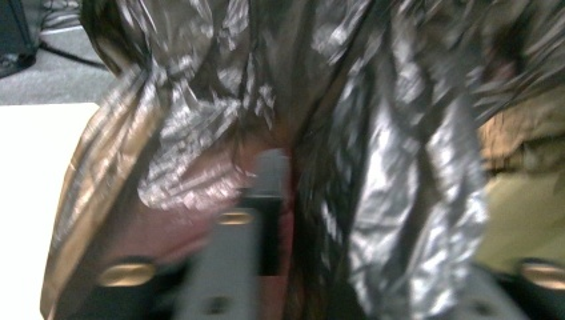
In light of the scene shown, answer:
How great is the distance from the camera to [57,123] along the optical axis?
284mm

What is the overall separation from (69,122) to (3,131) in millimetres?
50

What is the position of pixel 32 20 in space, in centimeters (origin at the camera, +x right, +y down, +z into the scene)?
(-110.4, -61.7, 127.1)

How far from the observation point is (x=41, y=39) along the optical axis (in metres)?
1.366

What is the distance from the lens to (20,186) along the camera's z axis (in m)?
0.226

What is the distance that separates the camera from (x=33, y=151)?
255 mm

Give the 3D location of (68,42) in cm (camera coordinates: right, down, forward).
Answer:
(-105.0, -58.1, 140.7)

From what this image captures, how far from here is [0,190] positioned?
0.220 m

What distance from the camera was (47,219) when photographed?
0.212 m

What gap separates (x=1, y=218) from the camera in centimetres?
20.5

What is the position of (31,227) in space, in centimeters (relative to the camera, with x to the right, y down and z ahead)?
(-18.0, 4.8, 20.6)

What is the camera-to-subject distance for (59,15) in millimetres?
1542

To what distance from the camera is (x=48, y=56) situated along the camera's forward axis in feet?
4.261
